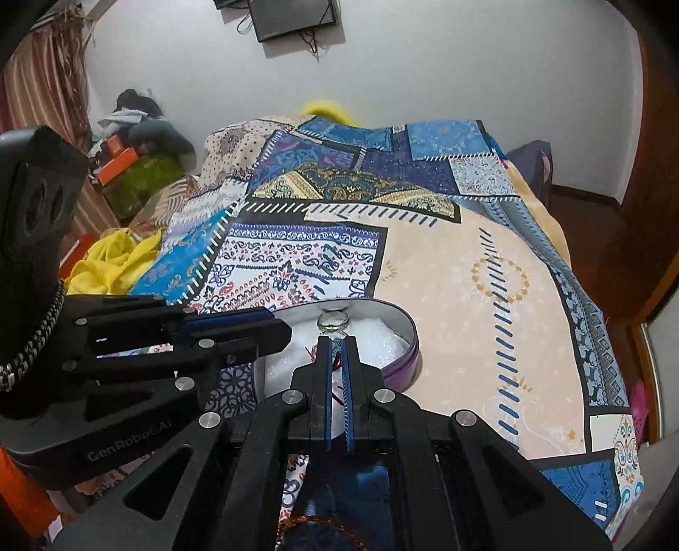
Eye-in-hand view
| closest to lens, pixel (461, 104) or pixel (480, 253) | pixel (480, 253) |
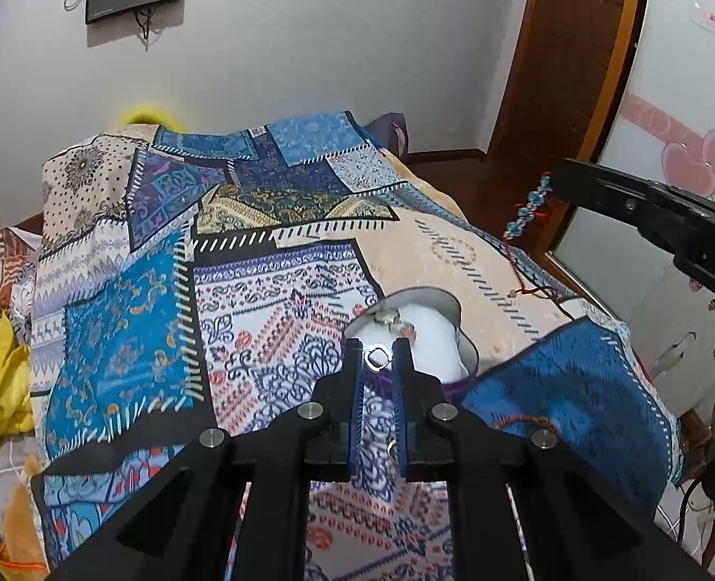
| closest to lens, pixel (374, 286) or pixel (521, 156) | pixel (374, 286) |
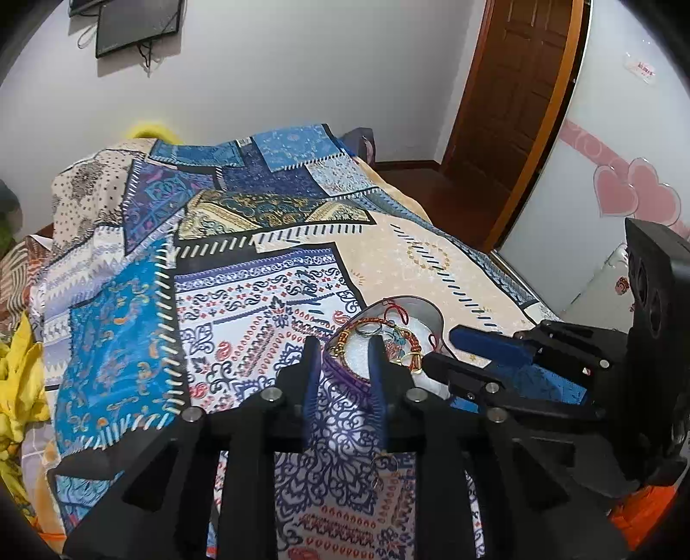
| closest to lens, pixel (291, 415) or pixel (559, 276) | pixel (291, 415) |
